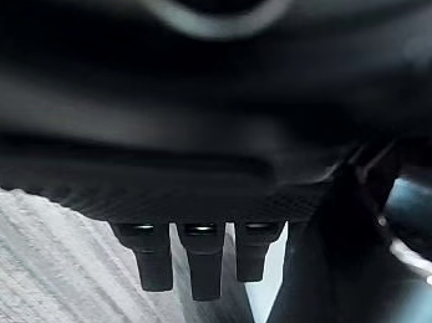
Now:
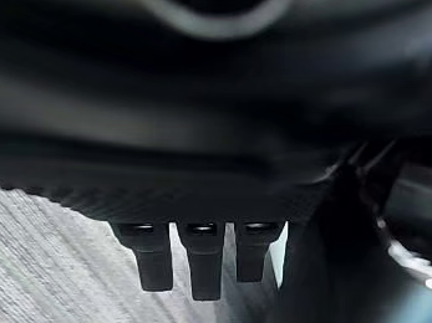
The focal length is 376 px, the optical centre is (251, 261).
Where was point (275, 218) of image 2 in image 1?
on the gripper
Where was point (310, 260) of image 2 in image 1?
on the gripper
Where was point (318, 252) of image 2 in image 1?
on the gripper
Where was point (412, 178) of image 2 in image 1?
on the gripper
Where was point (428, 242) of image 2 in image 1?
on the gripper
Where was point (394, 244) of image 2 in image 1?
on the gripper
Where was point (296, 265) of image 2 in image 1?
on the gripper
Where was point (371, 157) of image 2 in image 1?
on the gripper
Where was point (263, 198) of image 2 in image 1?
on the gripper
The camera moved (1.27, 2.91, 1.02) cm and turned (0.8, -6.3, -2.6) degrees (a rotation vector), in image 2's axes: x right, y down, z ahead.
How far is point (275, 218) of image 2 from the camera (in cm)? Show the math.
Match in image 1: it moves with the camera, so can't triangulate
Depth ≈ 9.1 cm
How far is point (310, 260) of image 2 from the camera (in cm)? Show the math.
Match in image 1: it moves with the camera, so can't triangulate
Depth ≈ 6.3 cm
